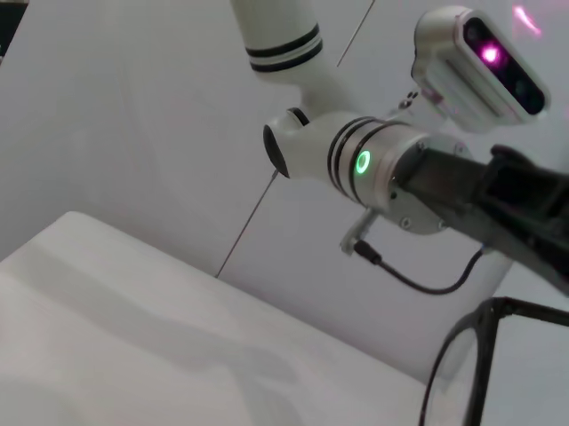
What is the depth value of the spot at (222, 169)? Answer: ~71.7 centimeters
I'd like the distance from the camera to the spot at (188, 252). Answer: ~74.1 centimeters
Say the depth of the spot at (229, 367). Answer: ~54.0 centimeters
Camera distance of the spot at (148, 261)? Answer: ~66.8 centimeters
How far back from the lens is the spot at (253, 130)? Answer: ~70.8 centimeters
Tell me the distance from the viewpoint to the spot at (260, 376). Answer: ~55.9 centimeters
